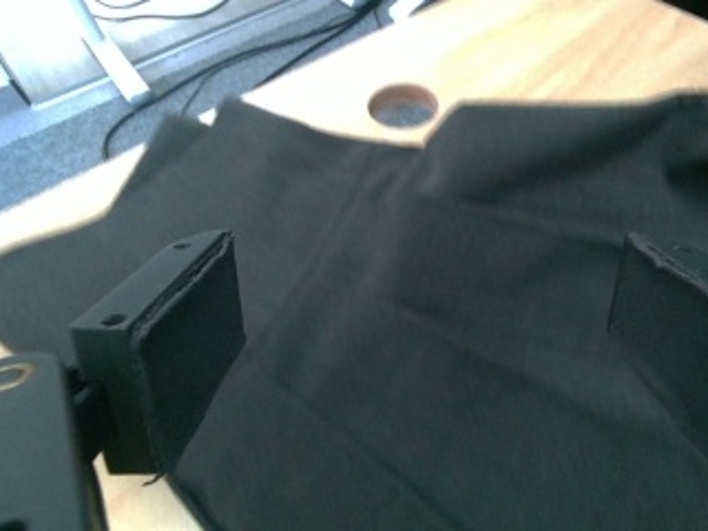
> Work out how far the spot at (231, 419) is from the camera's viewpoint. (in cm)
22 centimeters
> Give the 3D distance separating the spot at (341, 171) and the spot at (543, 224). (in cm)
12 centimeters
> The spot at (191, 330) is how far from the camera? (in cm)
8 centimeters
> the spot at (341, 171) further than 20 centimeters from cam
Yes
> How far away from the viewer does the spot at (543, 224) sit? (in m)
0.26 meters
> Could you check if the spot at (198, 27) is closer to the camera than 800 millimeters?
No
